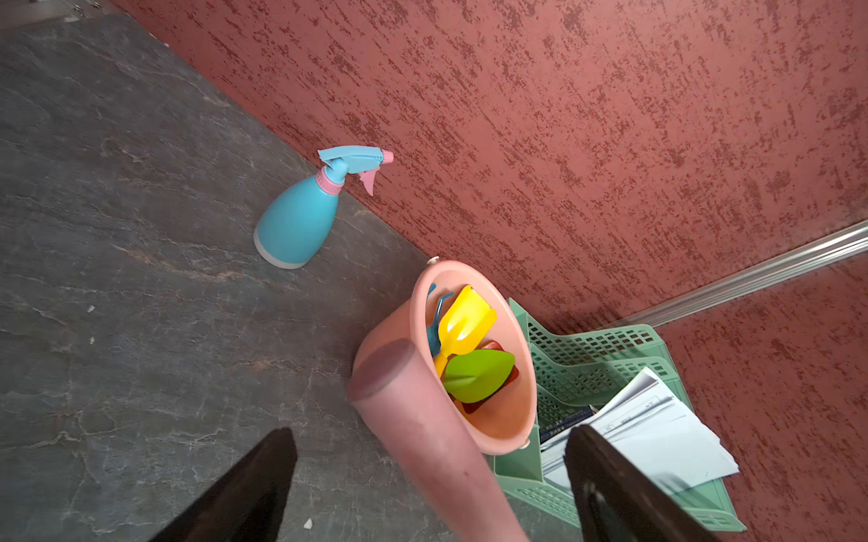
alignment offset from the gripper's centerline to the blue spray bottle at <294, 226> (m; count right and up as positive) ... [-0.171, -0.041]
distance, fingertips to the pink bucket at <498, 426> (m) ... 0.313
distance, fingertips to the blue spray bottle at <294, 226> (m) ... 0.348
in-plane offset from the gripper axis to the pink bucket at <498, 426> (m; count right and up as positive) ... [0.083, -0.238]
